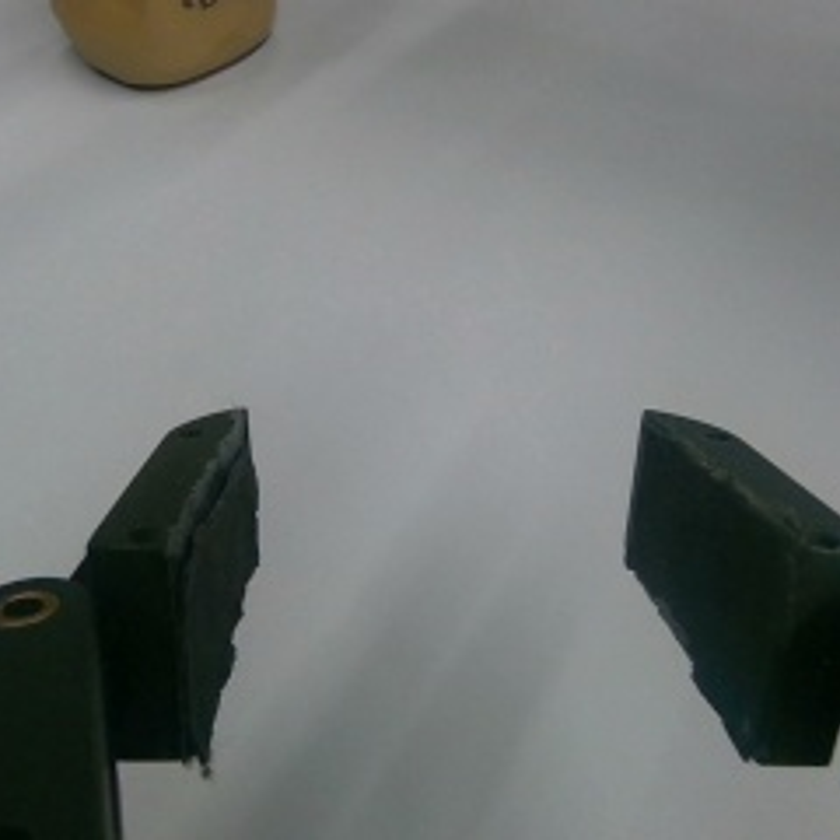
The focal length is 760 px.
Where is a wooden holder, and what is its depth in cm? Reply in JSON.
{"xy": [166, 40], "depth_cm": 27.0}
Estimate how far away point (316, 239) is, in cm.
24.8
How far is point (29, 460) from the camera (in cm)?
19.5
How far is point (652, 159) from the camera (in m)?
0.286
